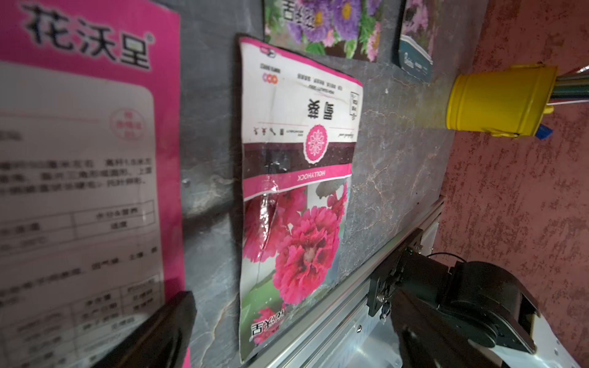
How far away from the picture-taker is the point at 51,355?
0.234ft

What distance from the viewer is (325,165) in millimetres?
153

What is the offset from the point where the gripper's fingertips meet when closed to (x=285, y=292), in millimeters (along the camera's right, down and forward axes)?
(-5, 25, 57)

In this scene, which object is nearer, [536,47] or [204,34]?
[204,34]

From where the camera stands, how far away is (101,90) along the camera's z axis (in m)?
0.065

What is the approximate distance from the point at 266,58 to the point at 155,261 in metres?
0.100

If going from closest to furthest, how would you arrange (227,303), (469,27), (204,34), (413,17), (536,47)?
(204,34) < (227,303) < (413,17) < (469,27) < (536,47)

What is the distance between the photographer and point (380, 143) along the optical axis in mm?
214

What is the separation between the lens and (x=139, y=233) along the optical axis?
8.2cm

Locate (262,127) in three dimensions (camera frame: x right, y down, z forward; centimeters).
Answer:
(-1.5, -2.7, 10.8)

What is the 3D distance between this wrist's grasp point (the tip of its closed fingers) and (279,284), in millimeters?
54

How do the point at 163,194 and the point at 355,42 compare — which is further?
the point at 355,42

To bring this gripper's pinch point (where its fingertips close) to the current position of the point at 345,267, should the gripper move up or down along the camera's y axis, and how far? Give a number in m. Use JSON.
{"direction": "down", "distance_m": 0.037}

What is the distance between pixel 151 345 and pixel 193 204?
0.049 meters

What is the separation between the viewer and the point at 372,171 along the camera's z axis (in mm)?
218

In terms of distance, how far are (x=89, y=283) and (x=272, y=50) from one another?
0.117 m

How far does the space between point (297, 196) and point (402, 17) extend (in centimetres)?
18.6

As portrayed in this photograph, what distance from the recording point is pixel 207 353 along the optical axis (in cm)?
12.0

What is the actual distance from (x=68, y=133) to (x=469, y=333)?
0.371 m

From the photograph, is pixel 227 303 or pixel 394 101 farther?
pixel 394 101

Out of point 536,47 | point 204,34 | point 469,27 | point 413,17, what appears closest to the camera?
point 204,34

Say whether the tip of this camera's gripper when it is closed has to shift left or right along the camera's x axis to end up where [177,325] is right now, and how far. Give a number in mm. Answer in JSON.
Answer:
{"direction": "left", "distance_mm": 46}

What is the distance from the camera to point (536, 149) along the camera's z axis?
427mm

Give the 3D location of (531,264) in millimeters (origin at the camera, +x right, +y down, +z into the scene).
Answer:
(533, 172, 460)

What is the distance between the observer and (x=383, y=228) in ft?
0.932

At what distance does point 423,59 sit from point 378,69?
89 millimetres

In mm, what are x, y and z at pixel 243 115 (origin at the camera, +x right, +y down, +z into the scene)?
(-23, -30, 99)
